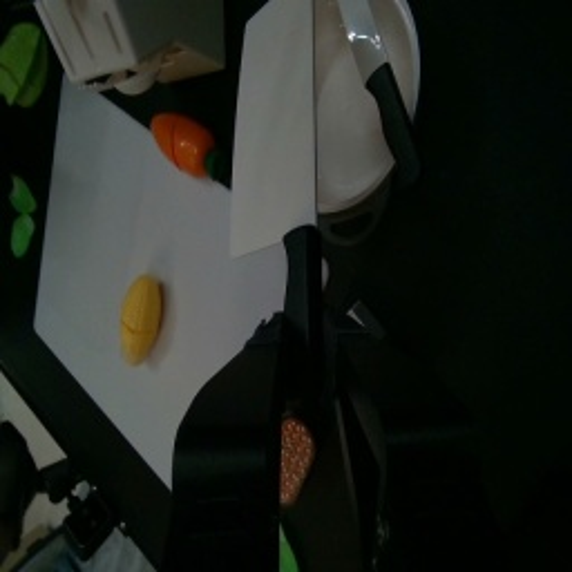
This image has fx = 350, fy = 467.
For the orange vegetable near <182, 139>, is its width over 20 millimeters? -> Yes.
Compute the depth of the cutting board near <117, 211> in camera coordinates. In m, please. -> Approximately 0.396 meters.
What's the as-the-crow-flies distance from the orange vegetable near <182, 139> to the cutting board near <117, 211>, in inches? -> Approximately 5.4 inches.
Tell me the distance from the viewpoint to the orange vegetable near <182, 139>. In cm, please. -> Approximately 30.9 centimeters.
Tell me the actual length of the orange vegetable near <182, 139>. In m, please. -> Approximately 0.059 meters.
